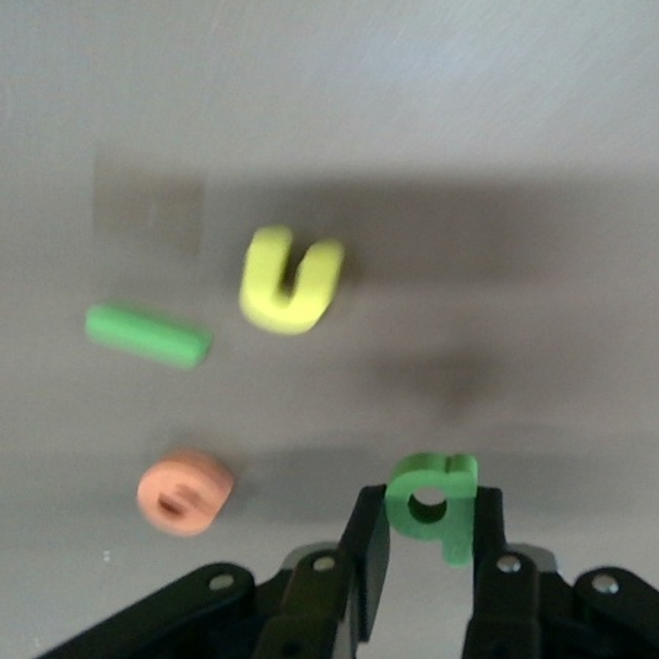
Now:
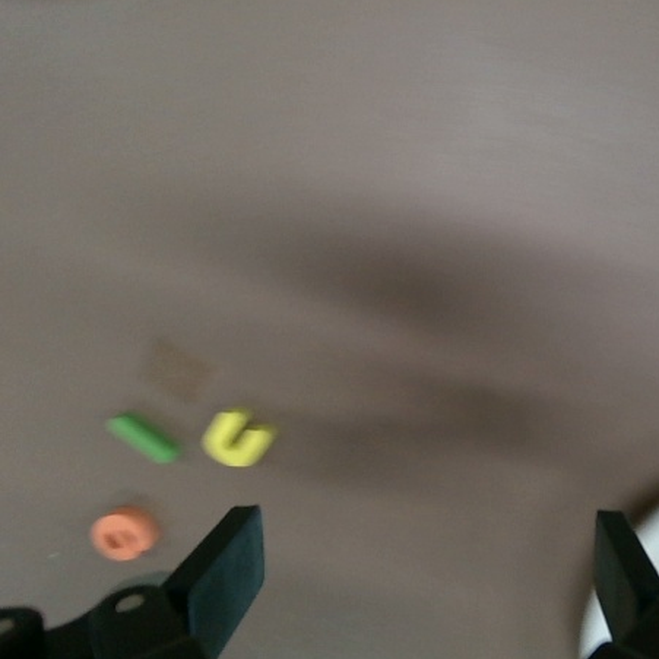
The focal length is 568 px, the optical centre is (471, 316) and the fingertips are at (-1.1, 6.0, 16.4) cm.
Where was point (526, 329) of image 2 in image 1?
out of view
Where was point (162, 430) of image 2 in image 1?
[171, 314]
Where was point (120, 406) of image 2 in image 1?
[95, 294]
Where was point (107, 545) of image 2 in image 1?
[168, 517]
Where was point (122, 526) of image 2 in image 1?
[174, 482]
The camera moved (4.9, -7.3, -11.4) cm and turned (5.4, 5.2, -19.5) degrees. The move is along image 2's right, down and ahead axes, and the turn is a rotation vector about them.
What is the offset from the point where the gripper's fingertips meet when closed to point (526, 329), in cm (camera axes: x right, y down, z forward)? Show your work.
Match in image 1: out of view, so can't triangulate
Depth by eye ≈ 25.7 cm
Right of the camera = (x - centre x) * depth / focal length = (526 - 471) * 25.7 / 568 = 2.5 cm
Down from the camera = (y - centre y) * depth / focal length = (329 - 316) * 25.7 / 568 = 0.6 cm
From the fingertips = (right, down, depth) - fingertips = (2.5, 0.6, 25.7) - (-1.1, 6.0, 16.4) = (3.6, -5.4, 9.3) cm
Would the fingertips close on that exact spot? no
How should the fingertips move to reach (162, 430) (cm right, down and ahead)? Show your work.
Match in image 1: (171, 314)
Lens distortion: small
Without the rotation = (171, 314) rotated by (-5.4, -5.2, 19.5) degrees = (114, 254)
Shift in y = 254 - 430 = -176 px
Pixels from centre = 254 - 316 = -62 px
Depth = (focal length * move down - pixels from centre * move ahead) / shift = (568 * (-7.3) - (-62) * (-11.4)) / (-176) = (-4146.4 - 706.8) / (-176) = -4853.2 / (-176) = 27.6 cm
Right of the camera ≈ -15.2 cm
Down from the camera ≈ 5.6 cm
From the fingertips = (right, down, depth) - fingertips = (-15.2, 5.6, 27.6) - (-1.1, 6.0, 16.4) = (-14.1, -0.4, 11.2) cm
Would the fingertips close on that exact spot? no
